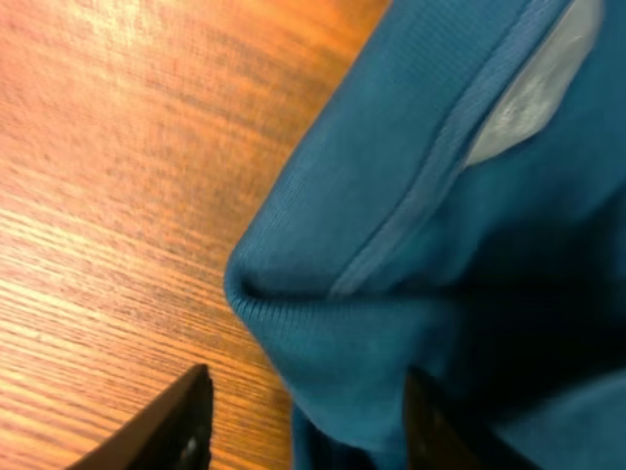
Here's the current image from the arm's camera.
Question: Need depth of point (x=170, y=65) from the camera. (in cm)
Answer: 10 centimetres

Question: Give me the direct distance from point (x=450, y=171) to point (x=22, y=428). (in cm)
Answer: 16 centimetres

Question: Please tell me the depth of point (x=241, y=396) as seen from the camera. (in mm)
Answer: 134 millimetres

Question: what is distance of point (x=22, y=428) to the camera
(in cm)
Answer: 14 centimetres

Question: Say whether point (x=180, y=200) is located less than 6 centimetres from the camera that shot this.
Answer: no

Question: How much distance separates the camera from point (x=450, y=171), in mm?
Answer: 106 millimetres

